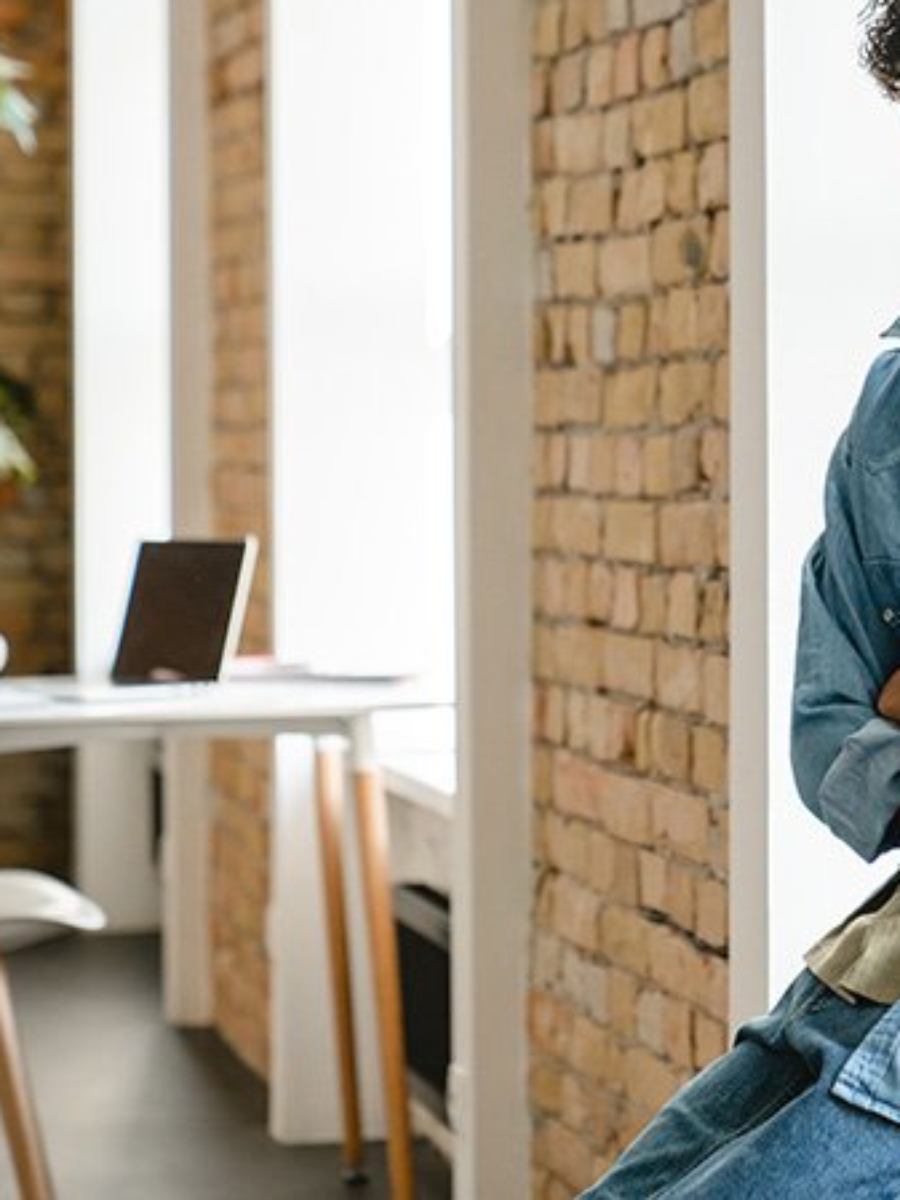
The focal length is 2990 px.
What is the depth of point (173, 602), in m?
4.828
